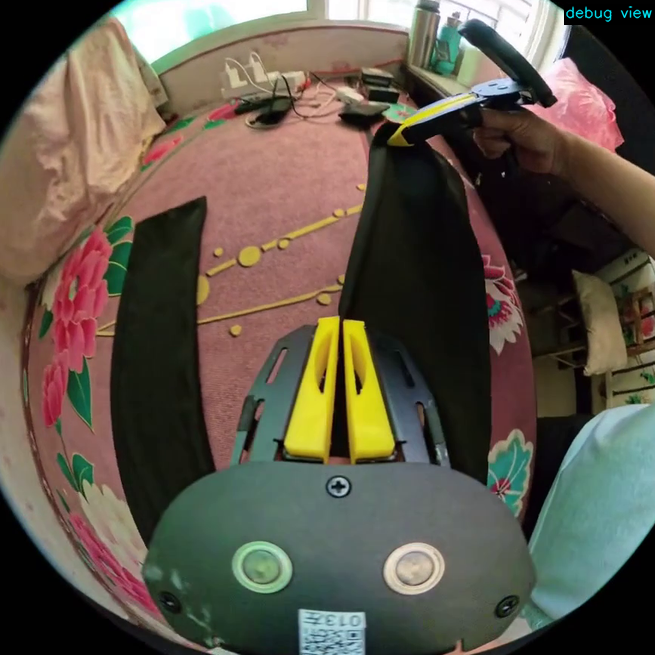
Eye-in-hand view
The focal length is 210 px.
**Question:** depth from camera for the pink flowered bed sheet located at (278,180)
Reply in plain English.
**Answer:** Measured from the camera, the pink flowered bed sheet located at (278,180) is 34.3 centimeters away.

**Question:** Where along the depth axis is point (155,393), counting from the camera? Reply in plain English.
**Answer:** Along the camera's viewing axis, point (155,393) is 26.8 centimeters out.

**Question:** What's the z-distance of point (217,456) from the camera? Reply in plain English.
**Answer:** The photo places point (217,456) at a depth of 24.9 centimeters.

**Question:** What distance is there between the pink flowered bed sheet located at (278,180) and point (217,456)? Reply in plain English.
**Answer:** Measured in 3D, the distance from the pink flowered bed sheet located at (278,180) to point (217,456) is 47.5 centimeters.

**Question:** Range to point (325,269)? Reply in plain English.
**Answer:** From where the picture was taken, point (325,269) is about 29.9 centimeters away.

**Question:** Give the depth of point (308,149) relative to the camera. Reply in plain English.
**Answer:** Point (308,149) is at a depth of 36.1 centimeters.

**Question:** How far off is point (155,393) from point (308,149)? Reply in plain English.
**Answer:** Point (308,149) and point (155,393) sit about 54.6 centimeters from each other.

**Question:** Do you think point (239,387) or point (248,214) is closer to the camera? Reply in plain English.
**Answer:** In this photo, of point (239,387) and point (248,214), the one closer to the camera is point (239,387).

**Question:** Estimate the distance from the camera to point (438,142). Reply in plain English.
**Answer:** The depth of point (438,142) is 36.6 centimeters.

